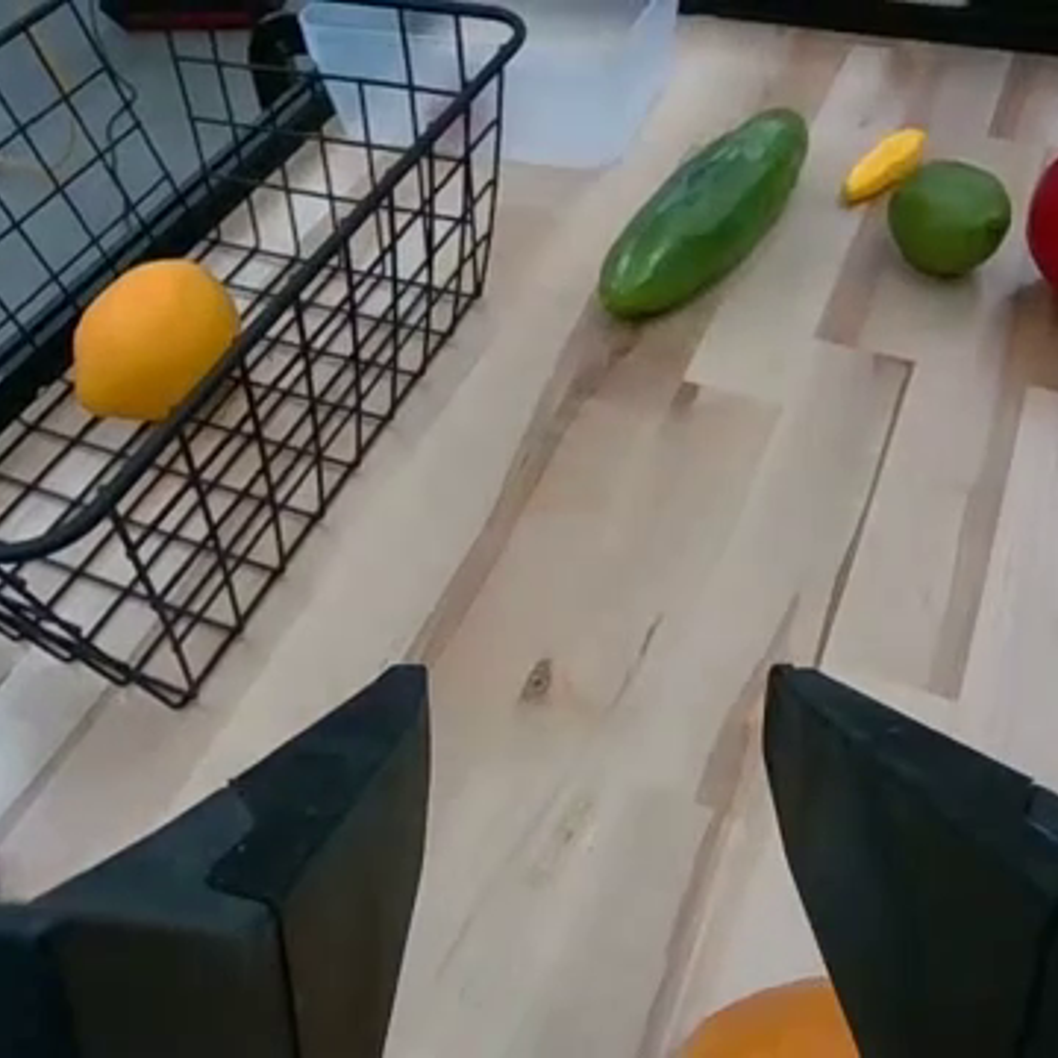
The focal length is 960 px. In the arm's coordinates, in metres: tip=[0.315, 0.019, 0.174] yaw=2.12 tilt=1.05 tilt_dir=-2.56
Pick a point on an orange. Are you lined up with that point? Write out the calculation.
Orange: at (157, 327)
Going straight down, the gripper lands: below the image
Gap right in the image ≈ -0.162 m
Gap up in the image ≈ 0.255 m
Image right, in the arm's axes = (cos(yaw), sin(yaw)) = (cos(2.12), sin(2.12)) = (-0.522, 0.853)
Image up, in the arm's axes = (-sin(yaw), cos(yaw)) = (-0.853, -0.522)
Move = gap right · image right + gap up · image up = -0.162 · (-0.522, 0.853) + 0.255 · (-0.853, -0.522) = (-0.133, -0.271) m
Goal = tip + move = (0.315, 0.019) + (-0.133, -0.271) = (0.182, -0.252) m
Length of the move = √((-0.133)² + (-0.271)²) = 0.302 m
Lined up (within 0.02 m)? 0.302 ≥ 0.02, so no
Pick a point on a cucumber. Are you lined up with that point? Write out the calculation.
Cucumber: at (703, 218)
Going straight down, the gripper lands: below the image
Gap right in the image ≈ 0.065 m
Gap up in the image ≈ 0.323 m
Image right, in the arm's axes = (cos(yaw), sin(yaw)) = (cos(2.12), sin(2.12)) = (-0.522, 0.853)
Image up, in the arm's axes = (-sin(yaw), cos(yaw)) = (-0.853, -0.522)
Move = gap right · image right + gap up · image up = 0.065 · (-0.522, 0.853) + 0.323 · (-0.853, -0.522) = (-0.309, -0.113) m
Goal = tip + move = (0.315, 0.019) + (-0.309, -0.113) = (0.006, -0.094) m
Length of the move = √((-0.309)² + (-0.113)²) = 0.329 m
Lined up (within 0.02 m)? 0.329 ≥ 0.02, so no
